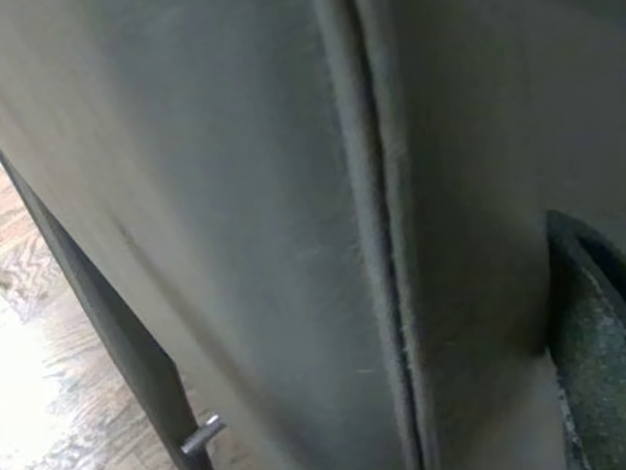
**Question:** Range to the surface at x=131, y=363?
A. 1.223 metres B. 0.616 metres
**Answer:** B

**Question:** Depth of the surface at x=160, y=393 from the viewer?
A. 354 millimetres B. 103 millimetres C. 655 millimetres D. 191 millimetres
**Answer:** C

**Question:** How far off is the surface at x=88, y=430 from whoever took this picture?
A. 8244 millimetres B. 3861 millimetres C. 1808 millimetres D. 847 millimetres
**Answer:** D

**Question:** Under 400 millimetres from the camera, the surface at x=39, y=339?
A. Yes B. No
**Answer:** B

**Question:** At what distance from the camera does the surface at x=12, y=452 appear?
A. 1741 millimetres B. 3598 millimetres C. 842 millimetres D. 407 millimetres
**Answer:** C

